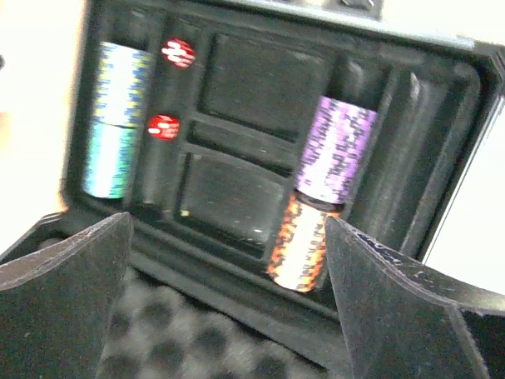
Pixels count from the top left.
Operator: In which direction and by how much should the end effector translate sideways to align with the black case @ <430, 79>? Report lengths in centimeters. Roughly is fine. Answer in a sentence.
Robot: Lining my fingers up with the black case @ <430, 79> takes a sideways move of 13 cm right.
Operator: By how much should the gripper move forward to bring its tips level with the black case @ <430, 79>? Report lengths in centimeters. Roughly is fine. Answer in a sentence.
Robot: Measured along the approach axis, the fingertips are short of the black case @ <430, 79> by 12 cm.
